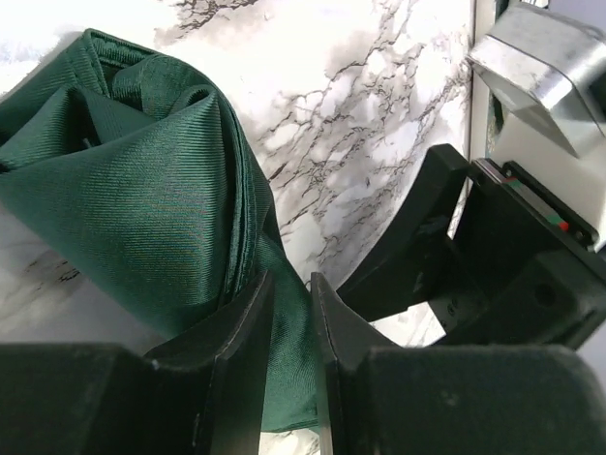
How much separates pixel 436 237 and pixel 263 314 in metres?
0.104

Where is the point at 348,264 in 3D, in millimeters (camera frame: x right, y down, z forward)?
(29, 24, 244)

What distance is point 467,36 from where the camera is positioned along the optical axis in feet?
1.149

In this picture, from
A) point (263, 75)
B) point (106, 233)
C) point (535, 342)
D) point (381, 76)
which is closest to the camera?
point (106, 233)

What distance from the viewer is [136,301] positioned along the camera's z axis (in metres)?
0.115

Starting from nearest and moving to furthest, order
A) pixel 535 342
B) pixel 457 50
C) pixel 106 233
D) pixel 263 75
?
pixel 106 233 < pixel 535 342 < pixel 263 75 < pixel 457 50

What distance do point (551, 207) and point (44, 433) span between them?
0.540 feet

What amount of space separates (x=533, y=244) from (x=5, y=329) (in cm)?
17.4

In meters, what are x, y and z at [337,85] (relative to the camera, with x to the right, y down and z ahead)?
(0.018, -0.076, 0.204)

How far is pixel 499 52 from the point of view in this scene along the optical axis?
123mm

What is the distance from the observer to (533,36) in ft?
0.381

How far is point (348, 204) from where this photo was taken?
23.3 cm

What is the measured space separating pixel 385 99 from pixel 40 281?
215 millimetres

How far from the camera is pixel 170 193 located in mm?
108

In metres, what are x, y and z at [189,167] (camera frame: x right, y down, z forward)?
(-0.033, -0.017, 0.110)

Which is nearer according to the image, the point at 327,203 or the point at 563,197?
the point at 563,197

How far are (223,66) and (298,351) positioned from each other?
4.68 inches

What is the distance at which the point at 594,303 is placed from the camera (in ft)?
0.368

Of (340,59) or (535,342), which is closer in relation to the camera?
(535,342)

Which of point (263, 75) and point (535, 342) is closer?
point (535, 342)

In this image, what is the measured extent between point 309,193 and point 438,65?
18.8 cm

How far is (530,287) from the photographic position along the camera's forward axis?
12.6 cm

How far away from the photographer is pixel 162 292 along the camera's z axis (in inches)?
4.52
